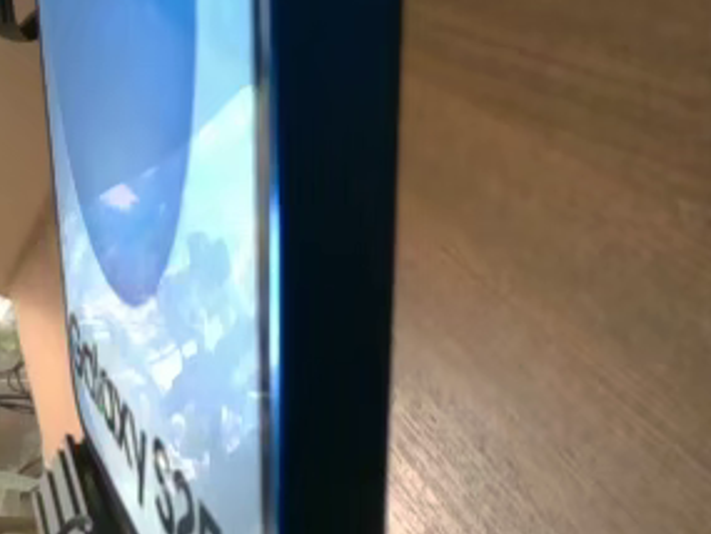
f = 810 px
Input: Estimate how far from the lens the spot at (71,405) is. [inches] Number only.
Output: 23
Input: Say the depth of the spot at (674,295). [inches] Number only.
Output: 11
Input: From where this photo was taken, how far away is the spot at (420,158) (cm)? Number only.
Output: 39
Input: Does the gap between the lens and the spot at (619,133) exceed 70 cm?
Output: no
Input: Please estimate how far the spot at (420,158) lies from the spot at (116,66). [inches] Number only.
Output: 13
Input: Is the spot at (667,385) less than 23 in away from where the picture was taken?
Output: yes
